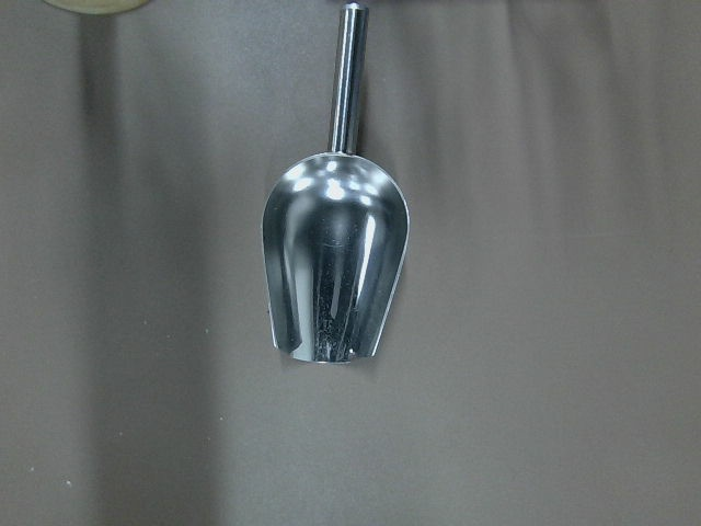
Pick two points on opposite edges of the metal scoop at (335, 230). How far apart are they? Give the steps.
Real span ≈ 19.3 cm
Endpoints: (335, 76), (335, 362)
Span in pixels = 362 - 76 = 286 px
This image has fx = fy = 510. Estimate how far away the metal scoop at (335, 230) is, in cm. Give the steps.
Depth = focal length × real span / span in pixels = 510 × 19.3 / 286 = 34.4 cm
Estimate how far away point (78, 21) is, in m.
0.361
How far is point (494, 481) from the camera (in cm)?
37.5
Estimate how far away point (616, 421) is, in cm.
38.3
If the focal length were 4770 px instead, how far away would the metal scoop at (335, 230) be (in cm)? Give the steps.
Depth = focal length × real span / span in pixels = 4770 × 19.3 / 286 = 321.9 cm
